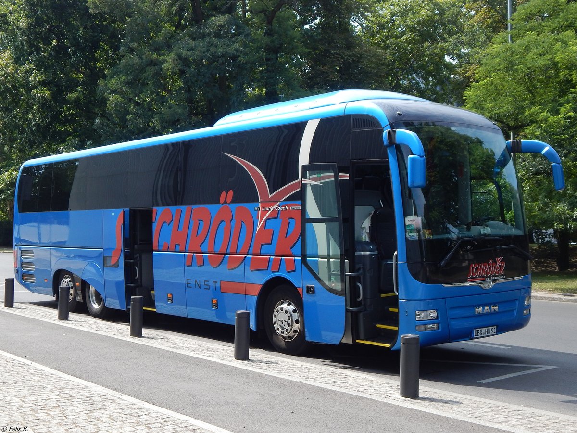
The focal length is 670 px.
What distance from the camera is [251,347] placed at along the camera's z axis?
11133 mm

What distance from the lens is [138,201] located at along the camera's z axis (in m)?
13.5

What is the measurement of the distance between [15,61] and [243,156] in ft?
80.7

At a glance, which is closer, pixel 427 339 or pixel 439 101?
pixel 427 339

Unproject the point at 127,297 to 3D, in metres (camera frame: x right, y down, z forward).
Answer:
(-3.33, 1.67, 13.83)

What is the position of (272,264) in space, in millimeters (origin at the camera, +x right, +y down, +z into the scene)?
(-239, 732, 10227)

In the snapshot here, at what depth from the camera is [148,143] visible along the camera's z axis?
43.9ft

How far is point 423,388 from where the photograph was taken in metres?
7.84

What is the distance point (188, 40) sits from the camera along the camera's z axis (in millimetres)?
26484

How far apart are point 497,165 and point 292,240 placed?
3.09 meters

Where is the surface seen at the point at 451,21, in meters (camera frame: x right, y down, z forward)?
(10.15, -12.10, 41.56)

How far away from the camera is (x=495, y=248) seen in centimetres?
882

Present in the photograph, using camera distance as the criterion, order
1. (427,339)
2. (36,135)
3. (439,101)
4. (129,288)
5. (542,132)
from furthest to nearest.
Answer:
(439,101)
(36,135)
(542,132)
(129,288)
(427,339)

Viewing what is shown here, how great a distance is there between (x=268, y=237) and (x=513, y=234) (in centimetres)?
361

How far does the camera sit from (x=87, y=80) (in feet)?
105

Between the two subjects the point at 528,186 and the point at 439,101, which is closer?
the point at 528,186

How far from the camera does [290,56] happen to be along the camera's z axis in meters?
30.2

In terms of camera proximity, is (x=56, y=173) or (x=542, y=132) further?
(x=542, y=132)

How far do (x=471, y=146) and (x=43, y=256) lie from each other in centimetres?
1158

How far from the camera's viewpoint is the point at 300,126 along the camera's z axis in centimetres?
999

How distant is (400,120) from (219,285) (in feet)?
14.8

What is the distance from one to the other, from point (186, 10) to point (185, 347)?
71.5 ft

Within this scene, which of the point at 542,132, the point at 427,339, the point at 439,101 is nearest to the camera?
the point at 427,339
